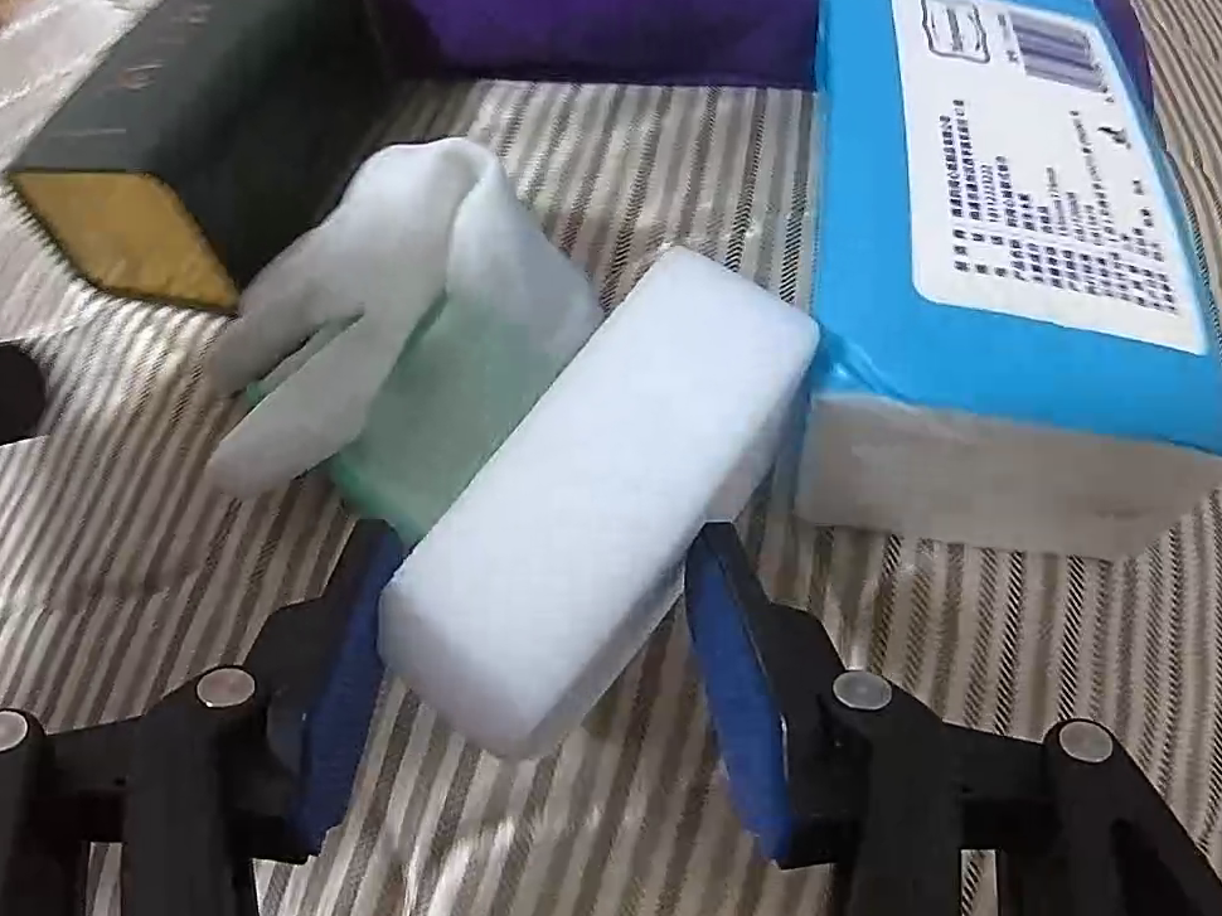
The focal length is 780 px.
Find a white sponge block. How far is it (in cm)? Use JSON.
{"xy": [532, 591], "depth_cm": 10.0}
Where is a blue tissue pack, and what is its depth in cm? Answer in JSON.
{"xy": [1022, 376], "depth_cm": 11.2}
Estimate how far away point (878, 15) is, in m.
0.172
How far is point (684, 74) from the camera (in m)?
0.251
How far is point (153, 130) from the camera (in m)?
0.182
